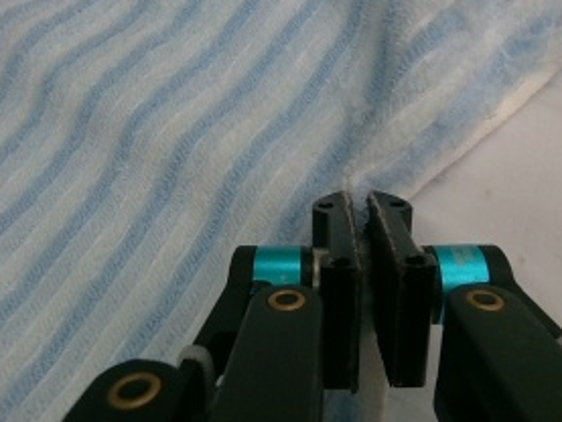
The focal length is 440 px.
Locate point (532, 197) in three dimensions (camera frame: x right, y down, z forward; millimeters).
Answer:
(64, -3, 107)

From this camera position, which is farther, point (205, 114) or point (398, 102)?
point (205, 114)

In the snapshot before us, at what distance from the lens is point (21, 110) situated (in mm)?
147

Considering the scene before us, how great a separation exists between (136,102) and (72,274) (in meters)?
0.06

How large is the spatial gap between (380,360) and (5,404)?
90mm

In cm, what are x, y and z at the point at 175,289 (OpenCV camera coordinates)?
(-2.7, 2.0, 11.4)

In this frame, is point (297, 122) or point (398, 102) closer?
point (398, 102)

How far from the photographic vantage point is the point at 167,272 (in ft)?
0.38

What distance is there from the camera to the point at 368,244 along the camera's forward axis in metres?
0.09

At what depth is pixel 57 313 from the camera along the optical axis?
0.12m

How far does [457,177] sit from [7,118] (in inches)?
5.48

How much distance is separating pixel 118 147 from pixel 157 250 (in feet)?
0.12

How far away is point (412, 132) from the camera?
10.1 centimetres

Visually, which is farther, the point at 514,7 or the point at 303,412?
the point at 514,7

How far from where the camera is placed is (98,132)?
0.453 feet

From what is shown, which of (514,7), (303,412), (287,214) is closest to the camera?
(303,412)

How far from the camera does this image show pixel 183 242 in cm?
11.8

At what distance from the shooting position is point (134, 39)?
15.2cm

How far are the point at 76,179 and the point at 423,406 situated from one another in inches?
4.36

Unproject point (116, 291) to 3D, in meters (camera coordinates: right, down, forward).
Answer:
(-0.042, 0.021, 0.116)

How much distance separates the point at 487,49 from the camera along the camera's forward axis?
0.11 meters

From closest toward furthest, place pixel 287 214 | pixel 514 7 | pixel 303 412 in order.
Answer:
pixel 303 412
pixel 287 214
pixel 514 7

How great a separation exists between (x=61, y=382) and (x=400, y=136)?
0.10m
